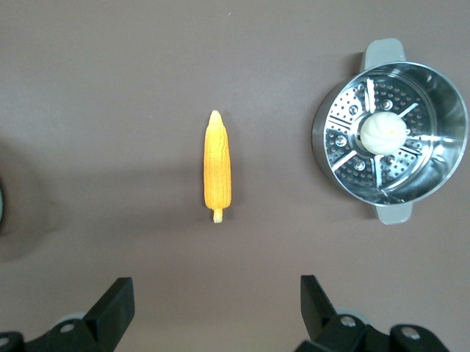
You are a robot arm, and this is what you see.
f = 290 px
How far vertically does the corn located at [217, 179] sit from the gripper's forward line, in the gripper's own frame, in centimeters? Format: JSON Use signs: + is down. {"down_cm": -1.5}
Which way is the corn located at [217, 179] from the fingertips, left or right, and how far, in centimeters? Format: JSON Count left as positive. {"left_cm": 2.0}
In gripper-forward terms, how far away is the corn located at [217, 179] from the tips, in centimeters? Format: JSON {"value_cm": 35.6}
